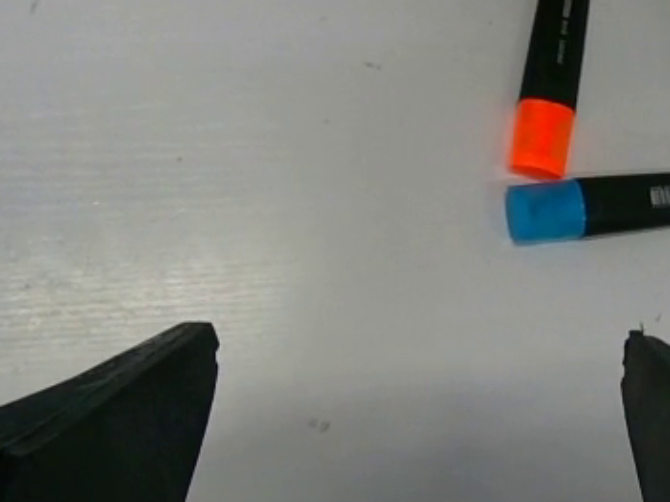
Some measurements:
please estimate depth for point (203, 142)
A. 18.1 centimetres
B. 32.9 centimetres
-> B
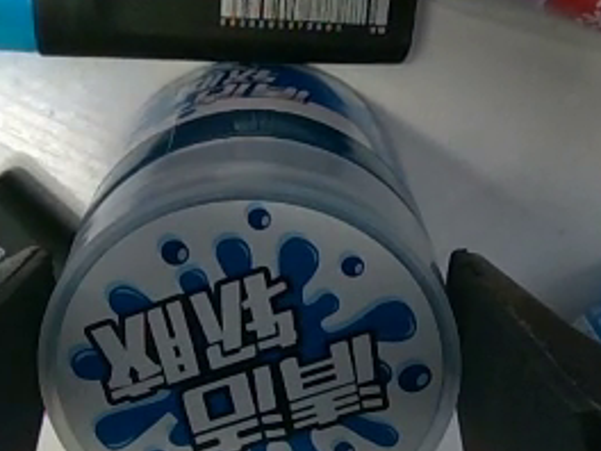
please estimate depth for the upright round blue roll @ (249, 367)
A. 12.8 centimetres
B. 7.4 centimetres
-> A
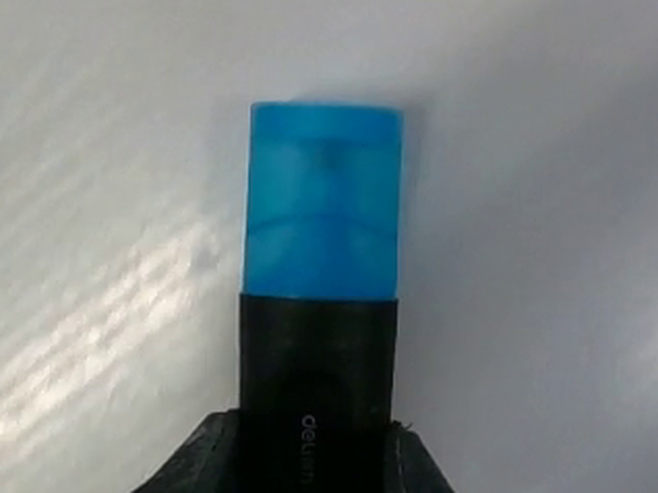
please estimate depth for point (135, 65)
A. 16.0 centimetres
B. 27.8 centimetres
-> A
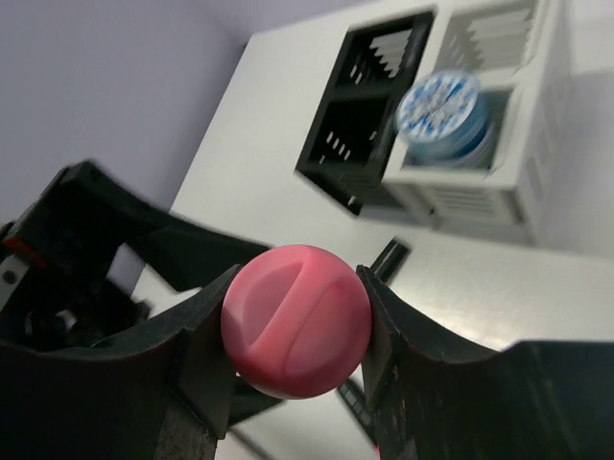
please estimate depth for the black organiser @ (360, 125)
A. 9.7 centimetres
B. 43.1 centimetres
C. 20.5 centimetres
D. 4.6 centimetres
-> B
